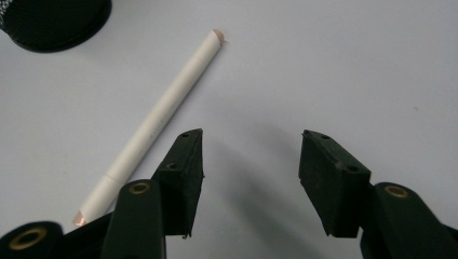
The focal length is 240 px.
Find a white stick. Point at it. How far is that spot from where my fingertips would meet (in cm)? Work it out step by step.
Where the fingertips would meet: at (247, 143), depth ≈ 11.2 cm
White stick: at (102, 196), depth ≈ 12.8 cm
Ahead = object depth − fingertip depth = 12.8 − 11.2 = 1.6 cm
Right of the fingertips ≈ -7.8 cm
Down from the fingertips ≈ 3.1 cm
Distance = √(ahead² + right² + down²) = √(1.6² + (-7.8)² + 3.1²) = 8.5 cm
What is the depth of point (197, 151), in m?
0.090
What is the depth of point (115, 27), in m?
0.186
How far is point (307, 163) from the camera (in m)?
0.093
